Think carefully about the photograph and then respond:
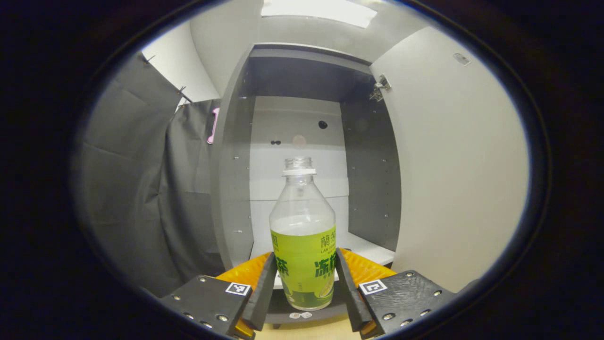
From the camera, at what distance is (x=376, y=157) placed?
0.39 m

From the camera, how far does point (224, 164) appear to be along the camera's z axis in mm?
231

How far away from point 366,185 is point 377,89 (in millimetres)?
336

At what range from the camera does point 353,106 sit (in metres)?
0.49

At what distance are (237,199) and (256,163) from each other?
221 millimetres

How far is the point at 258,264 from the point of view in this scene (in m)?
0.10

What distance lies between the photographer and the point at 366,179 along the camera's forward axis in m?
0.45

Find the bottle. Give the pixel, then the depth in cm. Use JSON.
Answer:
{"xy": [302, 235], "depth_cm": 10.1}

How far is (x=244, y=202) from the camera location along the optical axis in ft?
1.27

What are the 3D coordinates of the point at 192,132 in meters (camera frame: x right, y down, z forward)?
(-0.773, -0.307, 0.832)

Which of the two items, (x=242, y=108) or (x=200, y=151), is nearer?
(x=242, y=108)

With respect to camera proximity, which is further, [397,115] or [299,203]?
[397,115]

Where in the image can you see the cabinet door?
[453, 179]

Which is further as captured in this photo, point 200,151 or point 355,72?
point 200,151

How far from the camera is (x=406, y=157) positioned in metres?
0.27

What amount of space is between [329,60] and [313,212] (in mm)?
451

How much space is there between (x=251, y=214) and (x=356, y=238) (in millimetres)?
378

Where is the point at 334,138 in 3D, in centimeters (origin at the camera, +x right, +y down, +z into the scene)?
(13.1, -14.9, 58.3)

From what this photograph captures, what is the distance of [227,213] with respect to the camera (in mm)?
227
